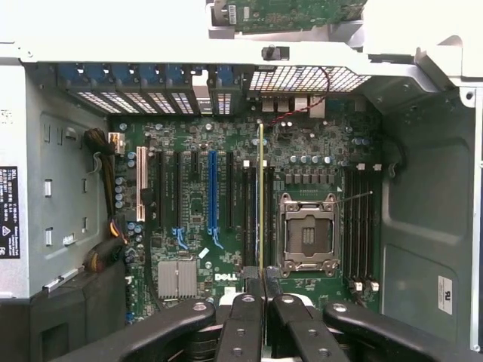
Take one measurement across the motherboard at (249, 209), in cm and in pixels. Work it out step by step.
Actual size: about 30.9 cm
Endpoints: (123, 216), (378, 203)
Size in the image = sqrt((378 - 123)^2 + (216 - 203)^2) = 255 px
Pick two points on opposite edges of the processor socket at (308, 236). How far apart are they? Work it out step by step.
Actual size: about 8.3 cm
Endpoints: (308, 201), (308, 270)
Size in the image = 270 - 201 = 69 px
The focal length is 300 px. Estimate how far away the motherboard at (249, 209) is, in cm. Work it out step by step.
Distance from the camera = focal length * actual size / size in the image = 300 * 30.9 / 255 = 36.4 cm
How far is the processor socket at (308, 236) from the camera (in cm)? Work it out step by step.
Distance from the camera = focal length * actual size / size in the image = 300 * 8.3 / 69 = 36.1 cm
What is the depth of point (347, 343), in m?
0.096
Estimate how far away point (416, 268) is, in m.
0.302
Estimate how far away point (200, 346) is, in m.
0.095
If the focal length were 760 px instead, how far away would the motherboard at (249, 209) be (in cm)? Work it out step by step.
Distance from the camera = focal length * actual size / size in the image = 760 * 30.9 / 255 = 92.1 cm
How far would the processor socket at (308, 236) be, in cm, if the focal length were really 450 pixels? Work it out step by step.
Distance from the camera = focal length * actual size / size in the image = 450 * 8.3 / 69 = 54.1 cm
